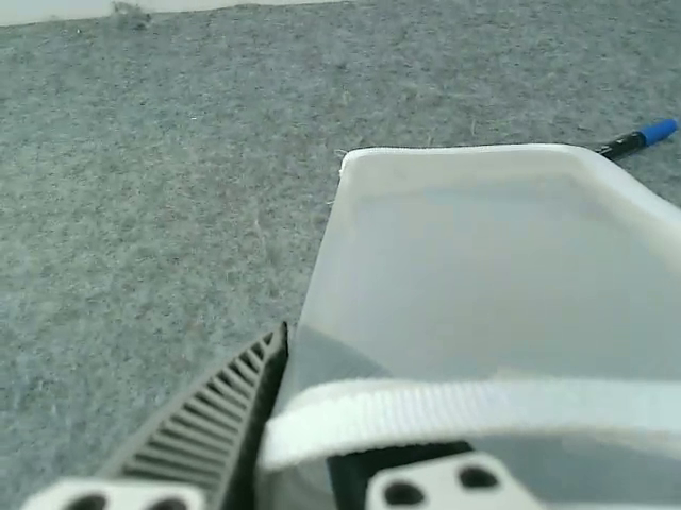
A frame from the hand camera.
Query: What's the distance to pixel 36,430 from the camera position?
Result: approx. 7.7 in
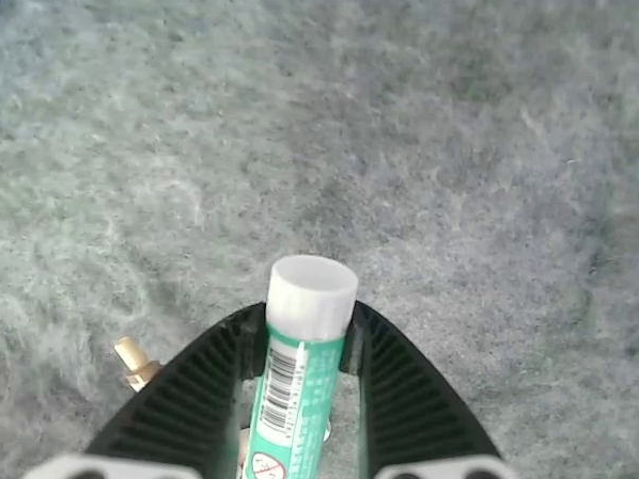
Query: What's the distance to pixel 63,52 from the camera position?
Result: approx. 6.1 in
